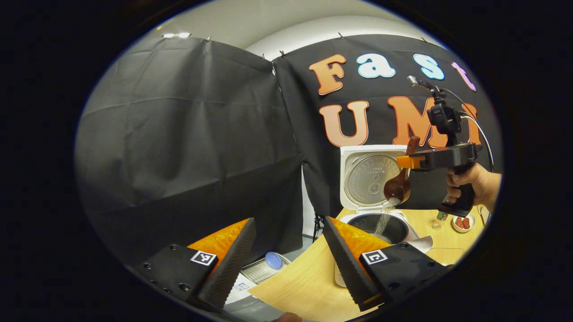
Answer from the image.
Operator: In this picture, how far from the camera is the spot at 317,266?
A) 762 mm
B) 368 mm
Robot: B
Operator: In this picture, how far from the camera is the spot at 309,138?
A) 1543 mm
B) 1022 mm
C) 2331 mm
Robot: B
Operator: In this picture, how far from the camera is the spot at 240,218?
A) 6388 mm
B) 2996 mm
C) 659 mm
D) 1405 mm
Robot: C
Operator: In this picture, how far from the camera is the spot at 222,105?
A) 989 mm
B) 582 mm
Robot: B
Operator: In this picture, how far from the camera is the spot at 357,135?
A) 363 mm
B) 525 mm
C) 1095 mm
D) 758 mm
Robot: D
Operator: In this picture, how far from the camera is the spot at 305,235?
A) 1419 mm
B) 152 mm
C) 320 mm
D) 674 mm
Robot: A
